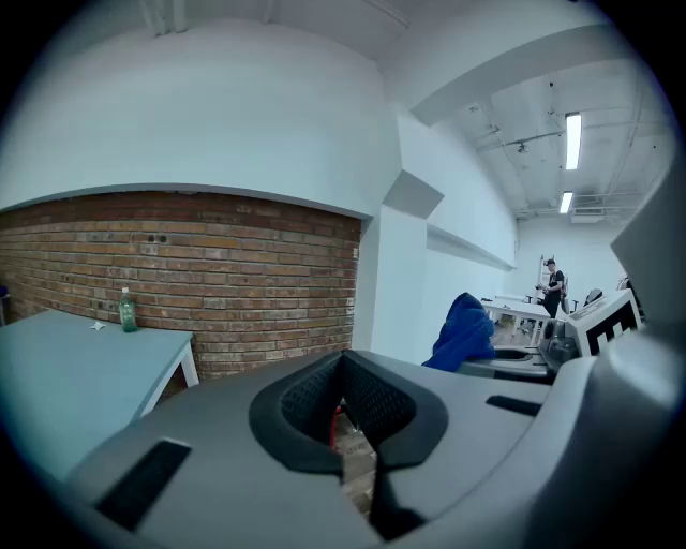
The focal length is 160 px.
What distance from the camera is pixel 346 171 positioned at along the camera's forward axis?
796 mm

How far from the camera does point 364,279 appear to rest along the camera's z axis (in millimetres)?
956

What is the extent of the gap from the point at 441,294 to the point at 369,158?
1.467 m

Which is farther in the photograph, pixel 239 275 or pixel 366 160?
pixel 366 160

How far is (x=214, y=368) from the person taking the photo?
66.4 centimetres

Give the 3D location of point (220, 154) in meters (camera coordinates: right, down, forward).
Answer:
(-0.528, -0.513, 0.510)

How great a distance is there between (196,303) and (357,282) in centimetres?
90.1

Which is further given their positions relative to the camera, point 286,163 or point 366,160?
point 366,160

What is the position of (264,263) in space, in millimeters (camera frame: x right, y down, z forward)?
(-394, -50, 773)

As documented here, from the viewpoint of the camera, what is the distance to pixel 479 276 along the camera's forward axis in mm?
2133

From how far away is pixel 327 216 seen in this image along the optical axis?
91.2cm

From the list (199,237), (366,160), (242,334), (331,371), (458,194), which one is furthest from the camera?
(458,194)

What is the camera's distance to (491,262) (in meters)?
2.311

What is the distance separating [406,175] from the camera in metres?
0.735

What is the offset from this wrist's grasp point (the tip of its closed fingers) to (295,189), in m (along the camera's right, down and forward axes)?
(-0.223, -0.440, 0.572)

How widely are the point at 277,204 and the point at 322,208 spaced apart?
9.39 inches

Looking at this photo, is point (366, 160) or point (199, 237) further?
point (366, 160)

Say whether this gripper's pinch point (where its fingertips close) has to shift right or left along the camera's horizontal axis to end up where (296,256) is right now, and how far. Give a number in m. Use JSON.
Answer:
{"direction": "left", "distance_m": 0.253}

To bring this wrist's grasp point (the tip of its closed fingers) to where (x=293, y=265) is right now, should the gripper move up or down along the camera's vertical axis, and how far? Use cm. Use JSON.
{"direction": "up", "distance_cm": 9.5}

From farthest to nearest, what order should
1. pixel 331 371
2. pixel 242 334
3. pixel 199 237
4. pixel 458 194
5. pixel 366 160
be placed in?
pixel 458 194
pixel 366 160
pixel 242 334
pixel 199 237
pixel 331 371

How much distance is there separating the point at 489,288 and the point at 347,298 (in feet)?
10.240

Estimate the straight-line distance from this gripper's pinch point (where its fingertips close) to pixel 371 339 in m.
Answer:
0.839

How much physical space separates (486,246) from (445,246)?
89.8 centimetres

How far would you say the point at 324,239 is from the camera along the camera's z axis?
91.4 cm

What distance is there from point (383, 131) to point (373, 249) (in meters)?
0.775

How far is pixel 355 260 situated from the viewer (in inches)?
40.18

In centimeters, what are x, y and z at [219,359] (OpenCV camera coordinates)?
(-65.0, 45.9, 67.6)
